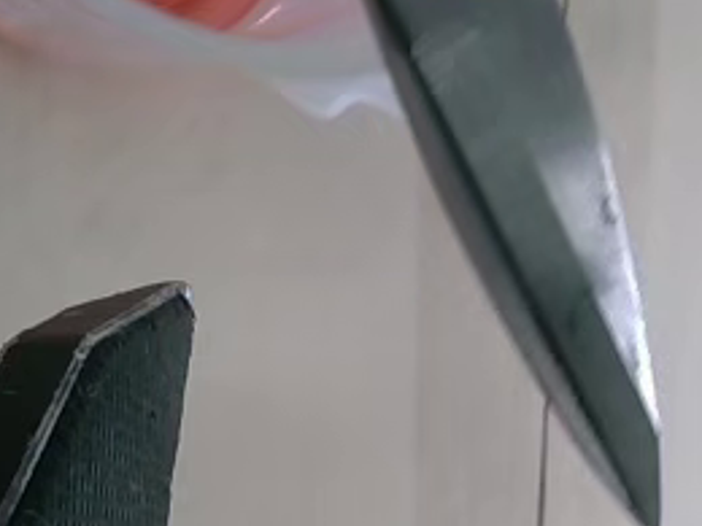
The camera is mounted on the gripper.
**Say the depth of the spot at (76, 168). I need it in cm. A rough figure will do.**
Approximately 17 centimetres

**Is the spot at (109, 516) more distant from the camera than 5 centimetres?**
Yes

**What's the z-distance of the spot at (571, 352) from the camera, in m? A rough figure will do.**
Approximately 0.10 metres

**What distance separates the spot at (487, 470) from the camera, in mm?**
Approximately 216 millimetres

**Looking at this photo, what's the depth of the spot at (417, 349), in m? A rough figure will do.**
Approximately 0.21 metres

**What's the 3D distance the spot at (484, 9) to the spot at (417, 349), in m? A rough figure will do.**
Approximately 0.12 metres

